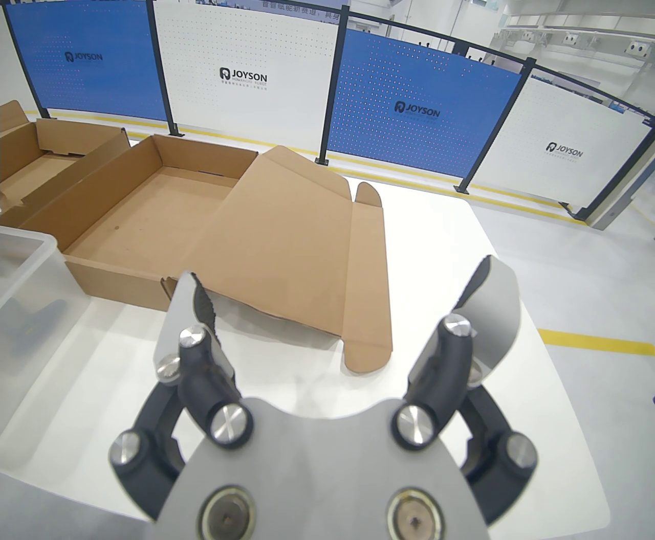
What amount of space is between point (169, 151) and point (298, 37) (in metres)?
1.994

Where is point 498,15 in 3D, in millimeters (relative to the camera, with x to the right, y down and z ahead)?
(1620, -2302, 2074)

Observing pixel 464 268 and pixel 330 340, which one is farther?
pixel 464 268

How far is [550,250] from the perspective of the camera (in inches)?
79.55

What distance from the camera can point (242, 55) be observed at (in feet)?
6.241

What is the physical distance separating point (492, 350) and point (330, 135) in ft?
8.347

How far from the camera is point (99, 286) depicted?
0.269m

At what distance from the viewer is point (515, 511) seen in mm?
207

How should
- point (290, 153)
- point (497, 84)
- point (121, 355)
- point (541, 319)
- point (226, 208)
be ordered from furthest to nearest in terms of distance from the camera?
1. point (497, 84)
2. point (541, 319)
3. point (290, 153)
4. point (226, 208)
5. point (121, 355)

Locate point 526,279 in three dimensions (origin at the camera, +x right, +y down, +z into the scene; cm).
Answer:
(143.7, 14.8, 170.1)

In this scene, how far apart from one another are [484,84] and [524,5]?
1.302 m

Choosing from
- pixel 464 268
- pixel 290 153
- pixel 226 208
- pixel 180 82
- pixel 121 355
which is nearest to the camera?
pixel 121 355

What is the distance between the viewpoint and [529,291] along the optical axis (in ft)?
5.314

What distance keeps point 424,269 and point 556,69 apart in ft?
11.080

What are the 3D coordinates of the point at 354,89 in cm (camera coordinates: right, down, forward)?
(24.1, -143.3, 201.8)

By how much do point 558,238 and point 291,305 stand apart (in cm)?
292.4

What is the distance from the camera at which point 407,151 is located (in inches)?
92.83

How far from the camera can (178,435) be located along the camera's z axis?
0.688 feet

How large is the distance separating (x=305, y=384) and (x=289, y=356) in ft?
0.117

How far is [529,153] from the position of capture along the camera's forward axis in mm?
2217

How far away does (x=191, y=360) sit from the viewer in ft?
0.243

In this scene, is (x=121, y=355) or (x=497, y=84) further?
(x=497, y=84)

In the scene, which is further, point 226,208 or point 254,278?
point 226,208
